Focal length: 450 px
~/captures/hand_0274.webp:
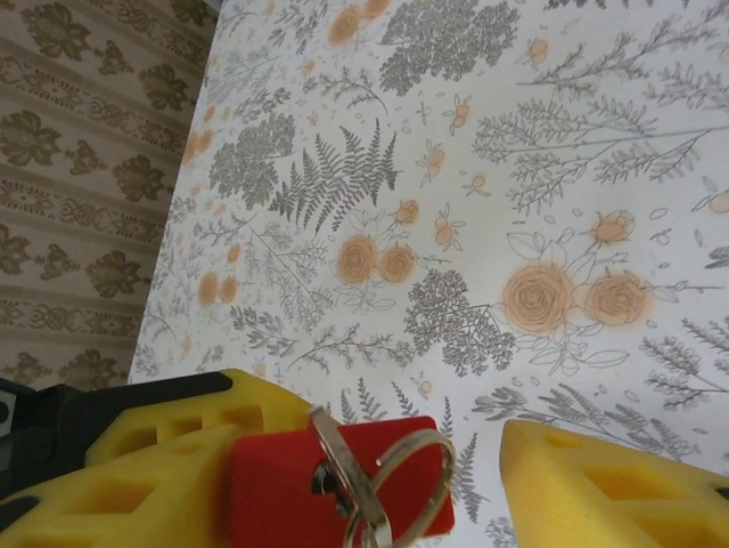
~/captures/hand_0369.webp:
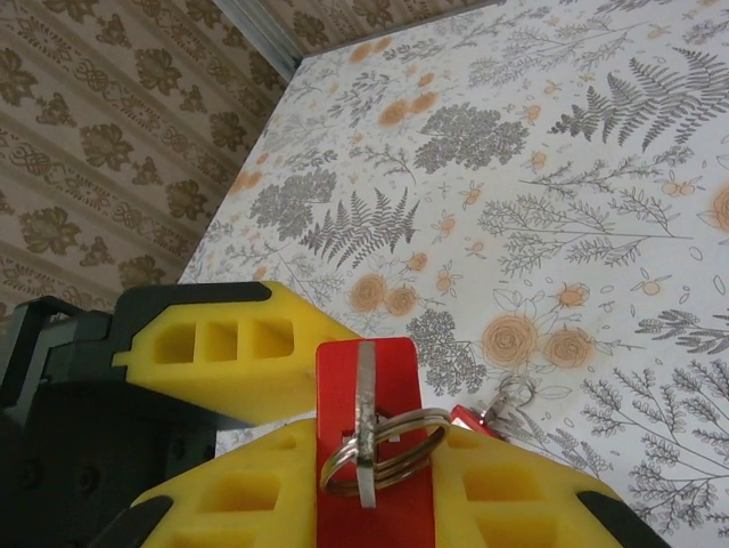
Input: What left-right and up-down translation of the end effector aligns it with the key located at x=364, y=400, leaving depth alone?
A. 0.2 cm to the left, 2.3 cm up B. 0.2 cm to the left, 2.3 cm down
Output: A.
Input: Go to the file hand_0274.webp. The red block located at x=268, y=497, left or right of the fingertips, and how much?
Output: 1.9 cm to the left
